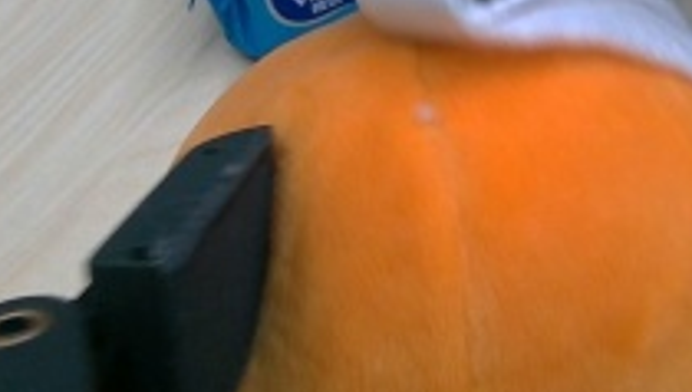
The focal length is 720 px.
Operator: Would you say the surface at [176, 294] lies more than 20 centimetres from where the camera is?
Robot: no
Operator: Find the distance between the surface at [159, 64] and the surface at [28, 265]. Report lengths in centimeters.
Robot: 8.6 centimetres
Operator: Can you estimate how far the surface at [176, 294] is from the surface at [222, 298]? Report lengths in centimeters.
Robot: 1.0 centimetres
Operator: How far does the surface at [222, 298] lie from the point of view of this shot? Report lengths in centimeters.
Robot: 7.7 centimetres
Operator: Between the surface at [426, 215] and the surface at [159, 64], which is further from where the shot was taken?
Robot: the surface at [159, 64]
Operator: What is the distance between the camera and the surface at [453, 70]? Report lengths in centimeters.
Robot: 9.0 centimetres
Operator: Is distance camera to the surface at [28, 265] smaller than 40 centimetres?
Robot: yes
